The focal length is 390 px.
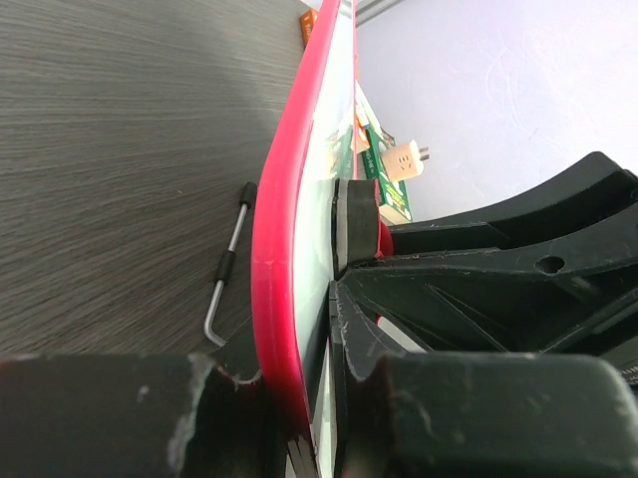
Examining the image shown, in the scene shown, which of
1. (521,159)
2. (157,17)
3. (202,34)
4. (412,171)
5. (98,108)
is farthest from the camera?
(521,159)

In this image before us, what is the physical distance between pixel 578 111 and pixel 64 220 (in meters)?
0.794

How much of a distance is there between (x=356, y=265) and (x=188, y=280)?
0.444 ft

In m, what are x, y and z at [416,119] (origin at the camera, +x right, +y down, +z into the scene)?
(0.195, -0.248, 0.790)

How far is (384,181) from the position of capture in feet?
2.211

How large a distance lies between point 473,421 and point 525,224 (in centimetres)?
16.0

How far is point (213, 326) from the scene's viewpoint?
0.259 meters

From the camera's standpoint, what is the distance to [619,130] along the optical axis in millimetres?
669

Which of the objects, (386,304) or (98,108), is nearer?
(386,304)

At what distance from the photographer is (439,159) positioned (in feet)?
2.609

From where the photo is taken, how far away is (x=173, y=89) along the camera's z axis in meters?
0.297

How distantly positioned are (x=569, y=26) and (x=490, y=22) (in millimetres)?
126

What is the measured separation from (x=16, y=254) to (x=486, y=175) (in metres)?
0.769

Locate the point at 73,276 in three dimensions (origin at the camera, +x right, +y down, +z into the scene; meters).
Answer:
(-0.121, 0.017, 0.189)

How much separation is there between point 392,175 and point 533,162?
0.279 m

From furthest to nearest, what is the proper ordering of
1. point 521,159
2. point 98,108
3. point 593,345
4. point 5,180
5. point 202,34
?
point 521,159
point 202,34
point 98,108
point 5,180
point 593,345

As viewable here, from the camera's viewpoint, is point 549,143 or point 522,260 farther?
point 549,143

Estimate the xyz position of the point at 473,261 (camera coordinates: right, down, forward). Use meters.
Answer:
(0.061, 0.008, 0.155)

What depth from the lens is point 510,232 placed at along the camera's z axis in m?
0.176

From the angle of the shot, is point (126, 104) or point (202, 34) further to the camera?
point (202, 34)

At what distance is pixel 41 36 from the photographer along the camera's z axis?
213mm

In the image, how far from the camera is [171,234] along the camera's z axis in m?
0.253

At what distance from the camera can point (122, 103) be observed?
9.79 inches
